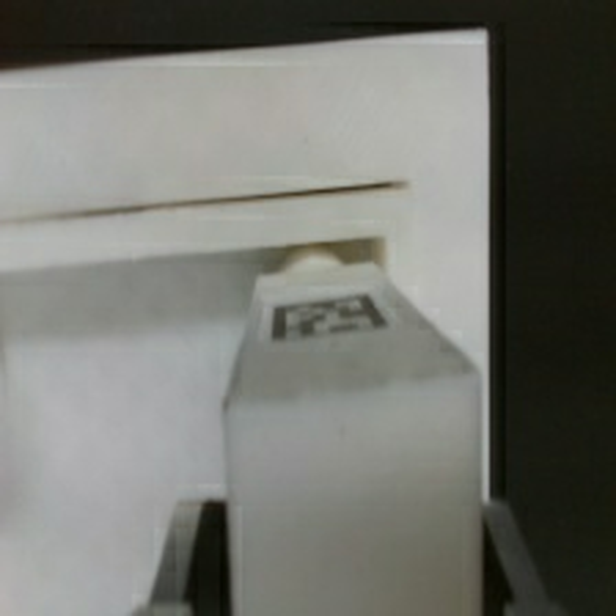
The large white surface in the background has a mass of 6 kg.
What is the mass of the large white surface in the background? Its mass is 6 kg.
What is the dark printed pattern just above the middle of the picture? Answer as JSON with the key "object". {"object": "square black-and-white marker"}
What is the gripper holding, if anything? The gripper is holding a white block with a tapered end.
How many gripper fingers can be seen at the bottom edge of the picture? Two gripper fingers can be seen.
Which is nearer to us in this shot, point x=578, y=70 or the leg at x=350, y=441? The leg at x=350, y=441.
